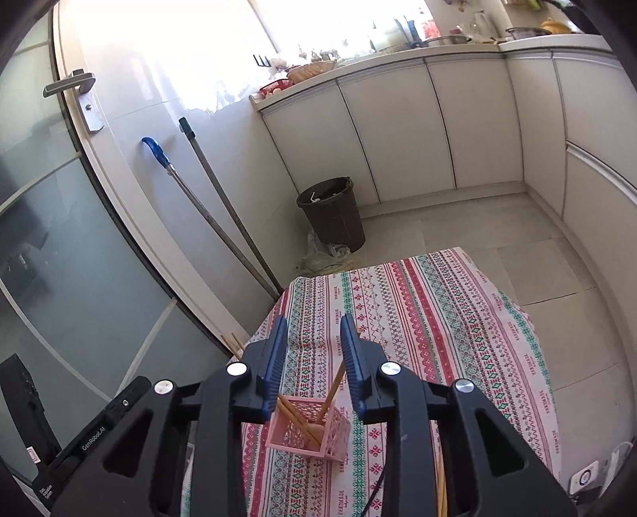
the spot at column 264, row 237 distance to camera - 0.95 m
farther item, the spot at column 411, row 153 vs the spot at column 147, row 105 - The spot at column 411, row 153
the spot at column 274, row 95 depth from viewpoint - 0.93 m
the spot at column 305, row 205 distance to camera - 1.00 m
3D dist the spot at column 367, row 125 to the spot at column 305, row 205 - 0.46 m
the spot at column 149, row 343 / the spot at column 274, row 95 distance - 1.09 m
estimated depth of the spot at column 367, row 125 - 0.95 m
